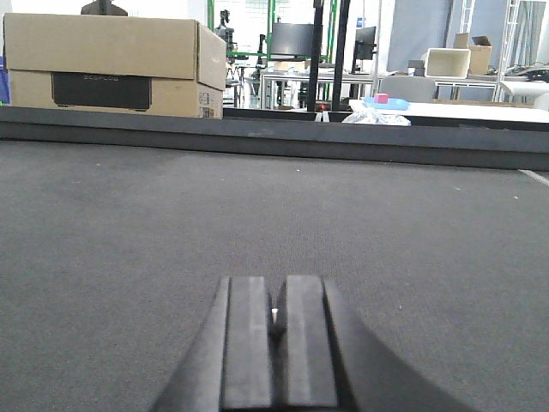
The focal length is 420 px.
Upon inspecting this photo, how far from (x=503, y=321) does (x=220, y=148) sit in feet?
2.308

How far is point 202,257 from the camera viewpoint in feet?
1.625

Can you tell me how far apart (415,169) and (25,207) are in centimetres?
70.9

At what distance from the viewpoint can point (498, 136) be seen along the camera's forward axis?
2.940ft

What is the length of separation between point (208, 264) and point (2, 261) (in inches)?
8.92

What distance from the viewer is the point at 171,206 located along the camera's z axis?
2.116 ft

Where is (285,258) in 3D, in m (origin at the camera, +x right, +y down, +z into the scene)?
(0.014, 0.079, 0.500)

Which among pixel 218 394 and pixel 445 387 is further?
pixel 445 387

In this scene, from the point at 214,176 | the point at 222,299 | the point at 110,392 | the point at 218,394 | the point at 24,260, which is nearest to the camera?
the point at 218,394

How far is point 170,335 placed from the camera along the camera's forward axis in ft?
1.186

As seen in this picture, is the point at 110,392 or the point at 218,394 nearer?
the point at 218,394

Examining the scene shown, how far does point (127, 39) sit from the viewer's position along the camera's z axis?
37.59 inches

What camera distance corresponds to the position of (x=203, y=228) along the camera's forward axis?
0.573 metres

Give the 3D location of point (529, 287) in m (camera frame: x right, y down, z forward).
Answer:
(0.271, 0.101, 0.450)

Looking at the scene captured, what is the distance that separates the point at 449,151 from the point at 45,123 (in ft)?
3.027

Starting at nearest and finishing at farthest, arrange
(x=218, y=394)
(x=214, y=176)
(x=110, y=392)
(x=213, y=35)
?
(x=218, y=394) → (x=110, y=392) → (x=214, y=176) → (x=213, y=35)

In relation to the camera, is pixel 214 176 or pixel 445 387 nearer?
pixel 445 387

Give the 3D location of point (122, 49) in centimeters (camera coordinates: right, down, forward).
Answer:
(-34.1, -32.4, 96.1)

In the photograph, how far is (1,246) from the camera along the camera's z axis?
50.3 cm

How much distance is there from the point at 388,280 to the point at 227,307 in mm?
390

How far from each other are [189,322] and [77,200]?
0.370m

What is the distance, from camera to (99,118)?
38.63 inches

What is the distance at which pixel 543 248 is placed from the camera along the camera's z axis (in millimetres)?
544
